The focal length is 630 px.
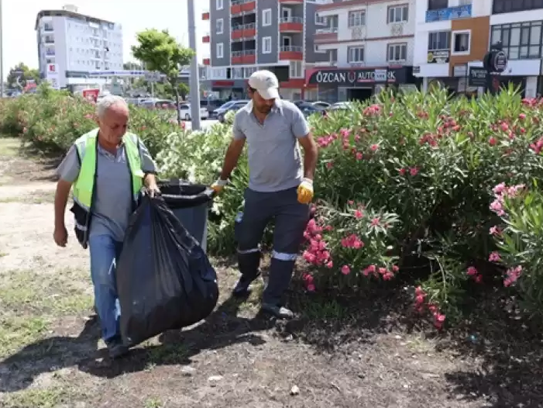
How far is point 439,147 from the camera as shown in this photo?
13.7 ft

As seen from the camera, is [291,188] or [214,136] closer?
[291,188]

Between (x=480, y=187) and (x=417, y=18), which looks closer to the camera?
(x=480, y=187)

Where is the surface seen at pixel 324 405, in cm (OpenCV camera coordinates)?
(26, 100, 314)

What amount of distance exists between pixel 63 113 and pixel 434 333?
12108 millimetres

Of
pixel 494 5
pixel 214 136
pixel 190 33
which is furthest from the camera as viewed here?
pixel 494 5

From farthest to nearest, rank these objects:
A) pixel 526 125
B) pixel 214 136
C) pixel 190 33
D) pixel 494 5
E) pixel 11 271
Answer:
1. pixel 494 5
2. pixel 190 33
3. pixel 214 136
4. pixel 11 271
5. pixel 526 125

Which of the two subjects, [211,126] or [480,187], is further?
[211,126]

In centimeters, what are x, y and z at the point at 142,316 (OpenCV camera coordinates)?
(-73, 64, 357)

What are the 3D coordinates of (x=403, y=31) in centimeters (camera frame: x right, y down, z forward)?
(919, -1195, 4357)

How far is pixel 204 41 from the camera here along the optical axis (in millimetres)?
69652

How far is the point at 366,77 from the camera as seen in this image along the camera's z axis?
147 feet

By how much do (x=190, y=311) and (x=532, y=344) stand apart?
201 centimetres

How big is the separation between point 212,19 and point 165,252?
68078mm

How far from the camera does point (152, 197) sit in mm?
3668

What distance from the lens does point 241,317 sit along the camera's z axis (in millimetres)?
4374

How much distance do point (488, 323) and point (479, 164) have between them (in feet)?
3.45

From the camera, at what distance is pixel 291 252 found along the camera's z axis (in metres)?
4.25

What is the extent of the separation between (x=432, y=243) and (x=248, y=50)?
199 ft

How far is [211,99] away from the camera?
56296mm

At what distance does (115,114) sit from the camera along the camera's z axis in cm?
359

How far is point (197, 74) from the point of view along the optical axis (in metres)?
15.5

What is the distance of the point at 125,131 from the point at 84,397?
5.02ft
